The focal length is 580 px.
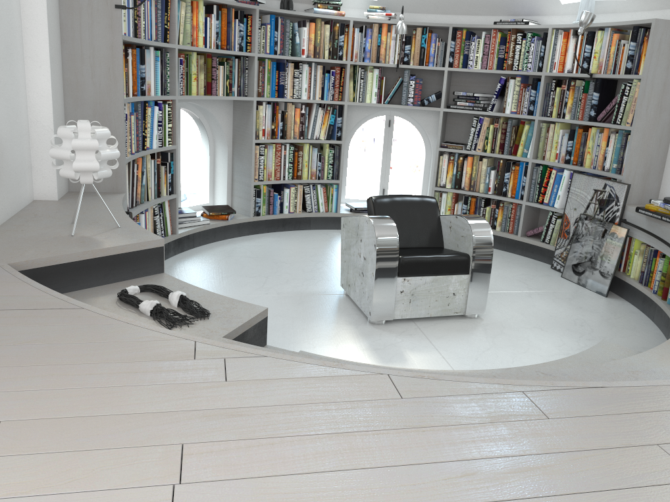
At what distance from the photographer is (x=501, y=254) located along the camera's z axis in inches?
216

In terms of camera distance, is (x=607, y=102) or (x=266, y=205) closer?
(x=607, y=102)

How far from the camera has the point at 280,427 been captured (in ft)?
4.49

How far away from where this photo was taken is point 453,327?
3750 mm

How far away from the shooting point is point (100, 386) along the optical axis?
149 cm

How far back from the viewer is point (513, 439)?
54.3 inches

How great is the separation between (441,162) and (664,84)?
2.04m

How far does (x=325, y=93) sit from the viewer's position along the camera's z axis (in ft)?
18.4

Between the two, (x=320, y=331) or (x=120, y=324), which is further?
(x=320, y=331)

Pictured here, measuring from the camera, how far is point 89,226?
2911 mm

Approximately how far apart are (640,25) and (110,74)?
150 inches

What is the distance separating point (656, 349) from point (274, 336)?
199 cm

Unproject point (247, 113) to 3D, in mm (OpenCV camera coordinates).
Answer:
(-796, -1256, 5291)

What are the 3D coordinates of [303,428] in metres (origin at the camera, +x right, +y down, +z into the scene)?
(-0.07, 0.41, 1.37)

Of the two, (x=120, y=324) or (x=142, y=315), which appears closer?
(x=120, y=324)

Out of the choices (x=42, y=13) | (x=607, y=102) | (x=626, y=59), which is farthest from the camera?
(x=607, y=102)

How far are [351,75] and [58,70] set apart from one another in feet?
9.59

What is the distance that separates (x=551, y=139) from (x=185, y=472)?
4.75m

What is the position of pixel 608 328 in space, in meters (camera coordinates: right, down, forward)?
(1.82, 0.52, 3.89)

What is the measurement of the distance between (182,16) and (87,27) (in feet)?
3.81

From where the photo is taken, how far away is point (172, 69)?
441 cm

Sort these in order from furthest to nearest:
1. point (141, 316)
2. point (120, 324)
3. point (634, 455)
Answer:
point (141, 316), point (120, 324), point (634, 455)

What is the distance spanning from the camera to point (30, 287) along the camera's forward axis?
82.4 inches
